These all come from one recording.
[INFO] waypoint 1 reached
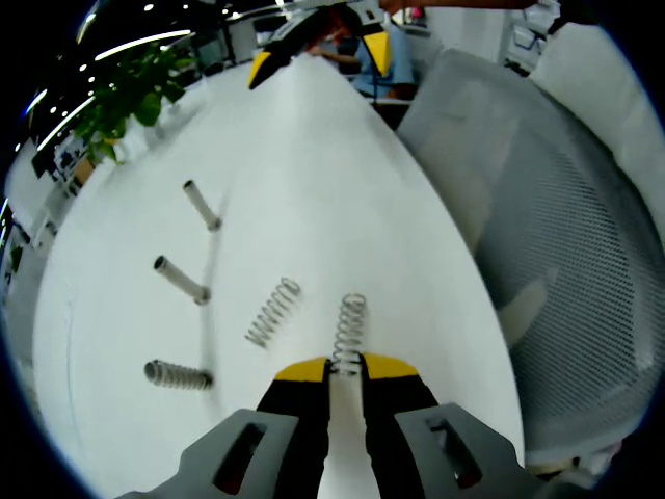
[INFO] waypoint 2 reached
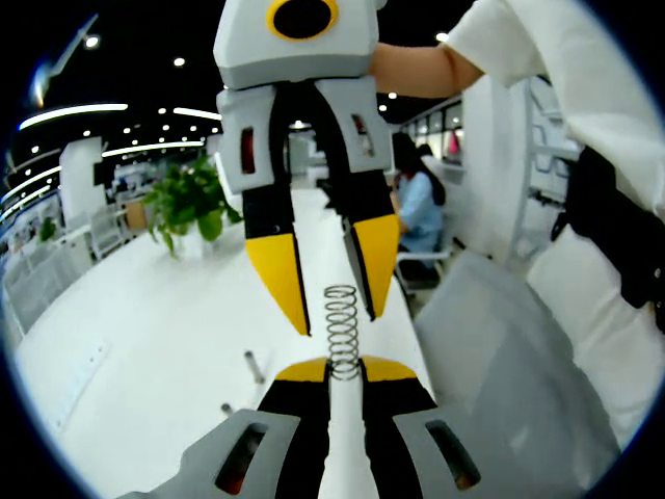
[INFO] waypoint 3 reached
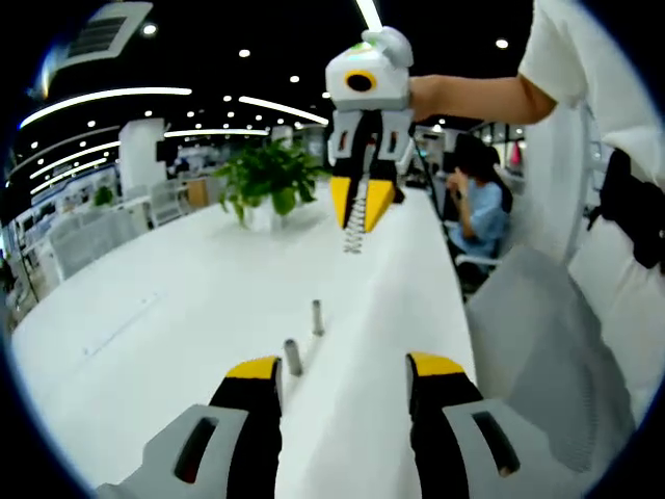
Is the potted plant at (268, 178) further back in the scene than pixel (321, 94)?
no

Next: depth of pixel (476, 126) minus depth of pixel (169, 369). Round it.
Close to 410 centimetres.

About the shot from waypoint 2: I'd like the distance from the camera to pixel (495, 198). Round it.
Maybe 183 centimetres.

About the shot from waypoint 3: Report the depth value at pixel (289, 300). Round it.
37 centimetres from the camera.

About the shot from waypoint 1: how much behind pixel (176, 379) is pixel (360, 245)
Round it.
Roughly 9 centimetres.

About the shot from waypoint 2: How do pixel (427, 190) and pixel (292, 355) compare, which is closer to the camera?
Pixel (292, 355) is in front.

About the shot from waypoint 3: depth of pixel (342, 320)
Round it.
Close to 33 centimetres.

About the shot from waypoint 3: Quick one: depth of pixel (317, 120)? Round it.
About 522 centimetres from the camera.

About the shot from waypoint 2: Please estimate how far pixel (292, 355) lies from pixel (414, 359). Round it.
It's about 18 centimetres.

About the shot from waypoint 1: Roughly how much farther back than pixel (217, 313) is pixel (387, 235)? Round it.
Estimated 3 centimetres.

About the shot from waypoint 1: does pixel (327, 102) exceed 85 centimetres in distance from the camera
no

